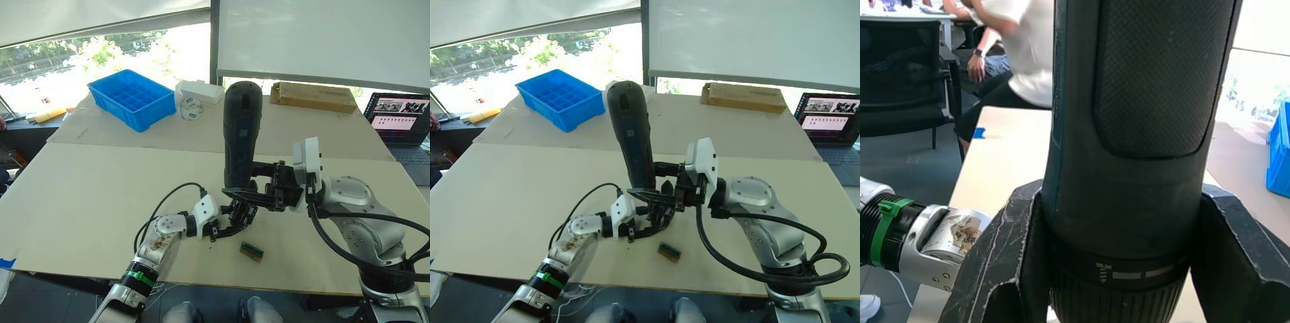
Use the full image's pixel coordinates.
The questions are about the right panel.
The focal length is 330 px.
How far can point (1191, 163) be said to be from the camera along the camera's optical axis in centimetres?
6.4

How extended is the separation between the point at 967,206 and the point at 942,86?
3.436ft

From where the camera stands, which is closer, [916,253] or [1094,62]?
[1094,62]

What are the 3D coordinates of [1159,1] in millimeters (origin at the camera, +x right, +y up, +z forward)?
(14, 26, 51)

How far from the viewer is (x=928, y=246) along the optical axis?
0.811ft

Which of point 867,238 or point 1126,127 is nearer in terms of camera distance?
point 1126,127

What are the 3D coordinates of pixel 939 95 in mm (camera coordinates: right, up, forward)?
(-539, 263, 1321)

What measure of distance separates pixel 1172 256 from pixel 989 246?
40mm

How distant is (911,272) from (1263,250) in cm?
25.4

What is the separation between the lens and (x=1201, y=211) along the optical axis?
77mm

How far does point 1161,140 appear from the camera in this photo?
0.196 ft

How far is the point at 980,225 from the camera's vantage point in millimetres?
267

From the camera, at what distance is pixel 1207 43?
0.055 metres

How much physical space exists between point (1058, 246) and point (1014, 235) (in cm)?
1.3

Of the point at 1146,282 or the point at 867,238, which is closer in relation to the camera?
the point at 1146,282

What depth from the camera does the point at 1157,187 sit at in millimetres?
64

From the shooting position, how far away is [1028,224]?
0.069m
